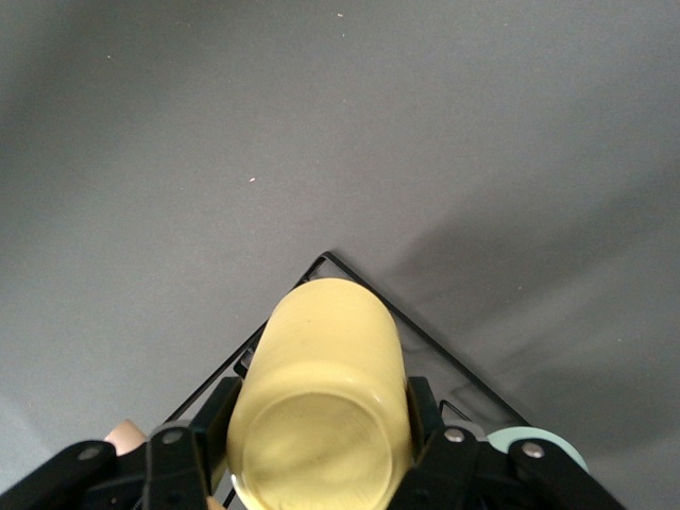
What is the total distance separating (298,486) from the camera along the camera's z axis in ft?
0.43

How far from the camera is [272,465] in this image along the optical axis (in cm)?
13.2

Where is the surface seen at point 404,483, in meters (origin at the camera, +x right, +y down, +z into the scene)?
(0.013, 0.048, 0.087)

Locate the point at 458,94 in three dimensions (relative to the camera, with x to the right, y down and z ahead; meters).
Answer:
(0.077, -0.108, 0.273)

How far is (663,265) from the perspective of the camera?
0.27 m

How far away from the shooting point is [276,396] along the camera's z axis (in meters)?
0.13

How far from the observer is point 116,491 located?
102 millimetres

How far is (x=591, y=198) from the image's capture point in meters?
0.27

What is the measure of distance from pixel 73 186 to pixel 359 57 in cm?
25.9

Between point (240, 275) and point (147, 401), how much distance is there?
160 millimetres

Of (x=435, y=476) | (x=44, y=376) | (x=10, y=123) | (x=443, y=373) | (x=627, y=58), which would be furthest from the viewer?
(x=44, y=376)

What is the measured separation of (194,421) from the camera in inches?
4.88

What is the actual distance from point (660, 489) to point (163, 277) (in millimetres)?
418

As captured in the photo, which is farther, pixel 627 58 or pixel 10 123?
pixel 10 123

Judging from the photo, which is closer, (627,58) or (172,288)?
(627,58)

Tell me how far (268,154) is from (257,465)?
228 mm

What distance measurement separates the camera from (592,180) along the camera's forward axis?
10.54 inches

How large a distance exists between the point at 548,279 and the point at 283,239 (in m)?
0.20

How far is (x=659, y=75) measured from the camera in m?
0.25

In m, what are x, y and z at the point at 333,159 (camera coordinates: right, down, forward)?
(-0.007, -0.070, 0.298)

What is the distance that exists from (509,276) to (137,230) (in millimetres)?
296

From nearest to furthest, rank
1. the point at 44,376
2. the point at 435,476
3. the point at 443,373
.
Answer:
the point at 435,476, the point at 443,373, the point at 44,376

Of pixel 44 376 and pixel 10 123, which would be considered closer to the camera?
pixel 10 123
